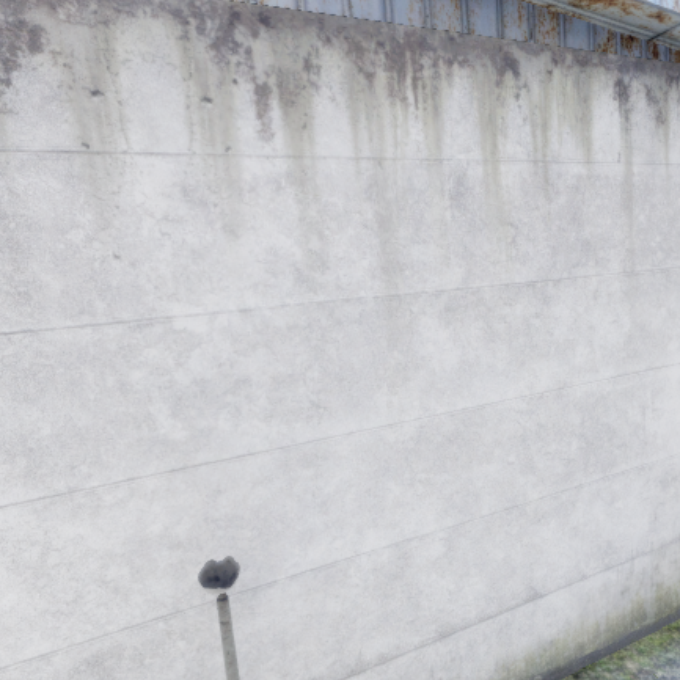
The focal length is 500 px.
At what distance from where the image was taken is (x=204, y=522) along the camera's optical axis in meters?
4.82

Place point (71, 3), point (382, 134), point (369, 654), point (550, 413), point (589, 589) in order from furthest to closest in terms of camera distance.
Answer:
point (589, 589), point (550, 413), point (369, 654), point (382, 134), point (71, 3)

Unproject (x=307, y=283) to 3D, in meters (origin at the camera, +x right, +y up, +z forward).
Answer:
(-0.29, 0.55, 4.92)

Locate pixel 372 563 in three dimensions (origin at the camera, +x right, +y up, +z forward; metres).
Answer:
(0.38, -2.40, 5.42)

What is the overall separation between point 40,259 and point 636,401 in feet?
22.8

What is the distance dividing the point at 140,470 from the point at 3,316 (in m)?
1.63

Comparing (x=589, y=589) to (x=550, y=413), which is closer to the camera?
(x=550, y=413)

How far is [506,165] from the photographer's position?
18.1 ft

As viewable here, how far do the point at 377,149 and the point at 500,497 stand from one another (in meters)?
4.19

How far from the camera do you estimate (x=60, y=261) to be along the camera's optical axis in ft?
14.1

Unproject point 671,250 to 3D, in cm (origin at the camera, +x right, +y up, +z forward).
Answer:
(457, 123, 647)

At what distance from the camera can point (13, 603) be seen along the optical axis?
4.40 metres

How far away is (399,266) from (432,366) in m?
1.16

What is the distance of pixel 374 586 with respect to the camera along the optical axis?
17.9 feet

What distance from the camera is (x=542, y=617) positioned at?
627 centimetres

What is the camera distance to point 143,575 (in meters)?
4.69

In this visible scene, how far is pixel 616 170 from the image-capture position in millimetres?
6045

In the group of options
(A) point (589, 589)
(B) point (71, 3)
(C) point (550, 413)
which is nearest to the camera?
(B) point (71, 3)

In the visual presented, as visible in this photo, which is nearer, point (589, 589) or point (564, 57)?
point (564, 57)

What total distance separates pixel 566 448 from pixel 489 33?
195 inches

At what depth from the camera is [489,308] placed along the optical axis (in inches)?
221

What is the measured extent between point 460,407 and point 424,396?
1.63ft
